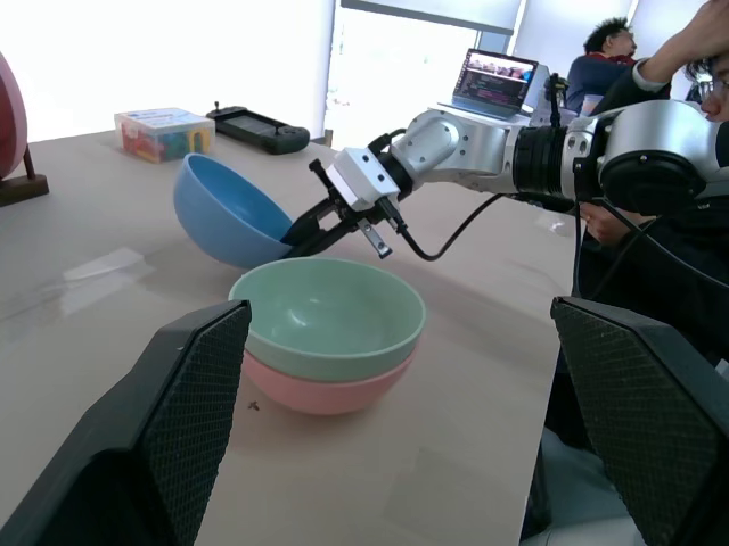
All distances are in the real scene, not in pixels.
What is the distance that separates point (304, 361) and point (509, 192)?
0.853ft

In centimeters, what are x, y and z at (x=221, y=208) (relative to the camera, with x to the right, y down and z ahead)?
(-11.2, -5.4, 35.7)

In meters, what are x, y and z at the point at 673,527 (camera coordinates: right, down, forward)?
(0.045, 0.036, 0.065)

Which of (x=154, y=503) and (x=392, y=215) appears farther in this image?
(x=392, y=215)

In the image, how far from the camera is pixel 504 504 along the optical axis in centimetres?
26.5

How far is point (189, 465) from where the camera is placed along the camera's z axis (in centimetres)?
6.9

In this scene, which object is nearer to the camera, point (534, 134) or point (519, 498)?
point (519, 498)

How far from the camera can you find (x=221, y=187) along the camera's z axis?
0.445 meters

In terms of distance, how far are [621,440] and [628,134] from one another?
1.027 feet

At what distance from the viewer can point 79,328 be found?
0.346 m

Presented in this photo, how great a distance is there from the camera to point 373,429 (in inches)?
11.73

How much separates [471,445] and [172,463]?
268 millimetres

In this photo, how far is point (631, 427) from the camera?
74mm

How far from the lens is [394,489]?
0.263 metres

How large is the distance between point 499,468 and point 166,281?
1.038 ft

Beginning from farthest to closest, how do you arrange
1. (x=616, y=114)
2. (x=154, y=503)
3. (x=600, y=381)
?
(x=616, y=114) → (x=600, y=381) → (x=154, y=503)

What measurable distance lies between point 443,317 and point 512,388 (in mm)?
95

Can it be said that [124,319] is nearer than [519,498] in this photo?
No

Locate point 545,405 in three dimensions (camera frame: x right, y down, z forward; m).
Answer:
(0.136, 0.097, 0.339)

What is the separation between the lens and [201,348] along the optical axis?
0.074 meters

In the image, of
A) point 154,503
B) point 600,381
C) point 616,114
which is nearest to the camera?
point 154,503

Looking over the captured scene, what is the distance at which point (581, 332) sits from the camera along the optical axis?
0.088m
